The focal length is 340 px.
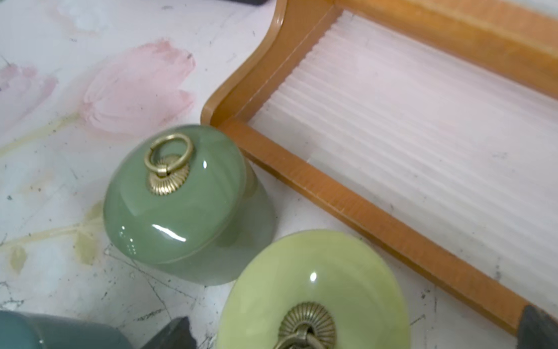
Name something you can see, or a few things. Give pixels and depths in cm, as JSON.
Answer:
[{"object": "pale yellow-green canister", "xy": [315, 327], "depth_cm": 13.2}, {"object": "shelf", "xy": [555, 139], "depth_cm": 22.1}]

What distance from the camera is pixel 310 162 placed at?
0.268 metres

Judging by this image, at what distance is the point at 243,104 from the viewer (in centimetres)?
28.5

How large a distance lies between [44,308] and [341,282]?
23.1cm

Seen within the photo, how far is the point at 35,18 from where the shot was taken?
1.424 feet

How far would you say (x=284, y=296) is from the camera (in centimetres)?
14.4

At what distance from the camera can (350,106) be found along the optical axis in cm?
28.1

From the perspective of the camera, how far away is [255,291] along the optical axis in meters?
0.151

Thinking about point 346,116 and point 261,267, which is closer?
point 261,267

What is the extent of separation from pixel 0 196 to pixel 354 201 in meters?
0.288

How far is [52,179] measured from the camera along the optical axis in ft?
1.073

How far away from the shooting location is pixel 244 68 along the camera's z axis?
0.900 feet

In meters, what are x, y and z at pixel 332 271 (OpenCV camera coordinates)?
(0.023, 0.037, 0.143)

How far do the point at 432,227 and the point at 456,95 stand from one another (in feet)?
0.369

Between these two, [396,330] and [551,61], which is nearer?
[551,61]

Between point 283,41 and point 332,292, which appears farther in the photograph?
point 283,41

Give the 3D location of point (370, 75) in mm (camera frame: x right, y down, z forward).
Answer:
(83, -83, 289)

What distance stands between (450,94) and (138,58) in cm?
30.5
